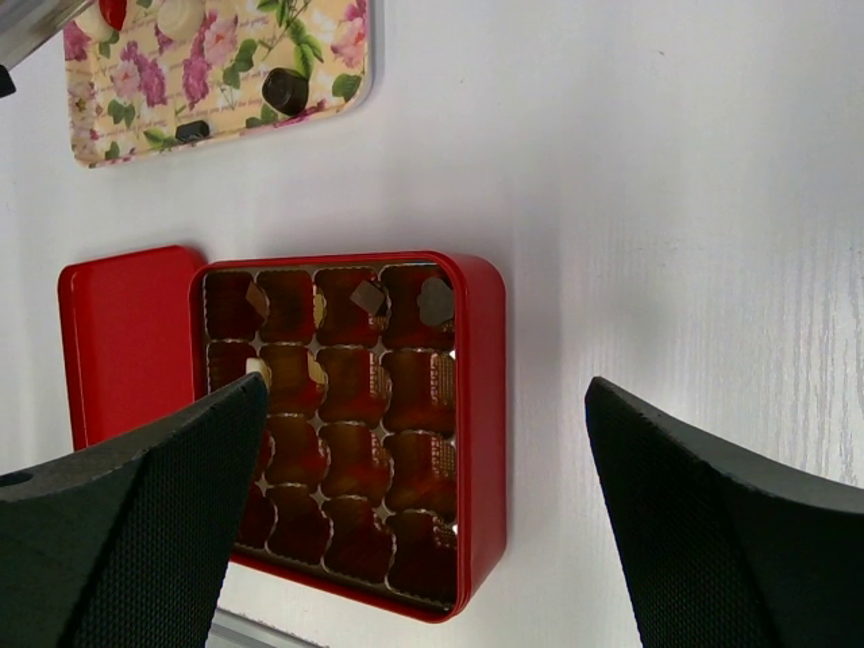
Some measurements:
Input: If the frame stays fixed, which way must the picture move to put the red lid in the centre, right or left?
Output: Right.
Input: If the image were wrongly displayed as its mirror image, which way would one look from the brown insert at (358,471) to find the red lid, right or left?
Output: Right.
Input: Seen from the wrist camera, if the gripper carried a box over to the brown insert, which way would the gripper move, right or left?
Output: Left.
